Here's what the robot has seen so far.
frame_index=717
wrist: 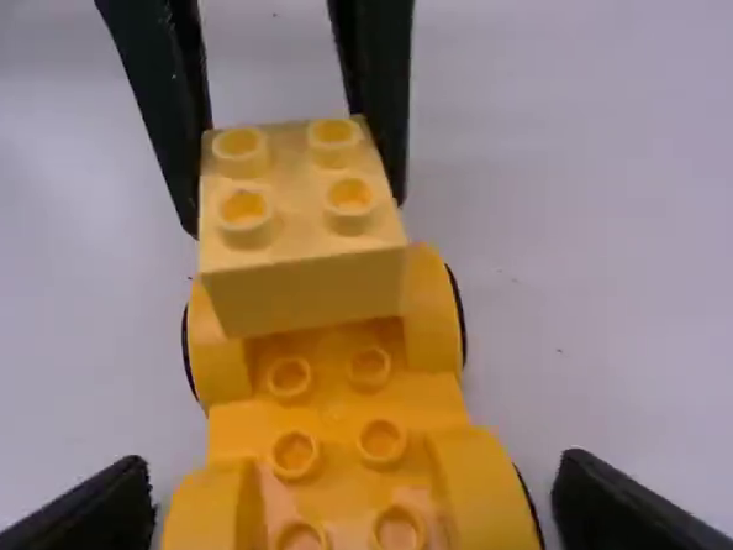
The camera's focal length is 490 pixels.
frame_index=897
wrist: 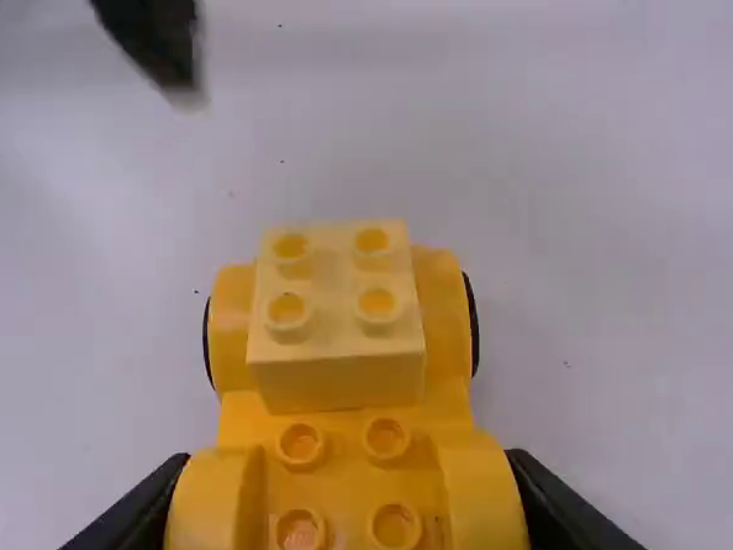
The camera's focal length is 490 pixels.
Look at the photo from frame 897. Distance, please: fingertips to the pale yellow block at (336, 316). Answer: 3.6 centimetres
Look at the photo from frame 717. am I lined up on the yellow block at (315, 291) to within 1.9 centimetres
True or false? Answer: false
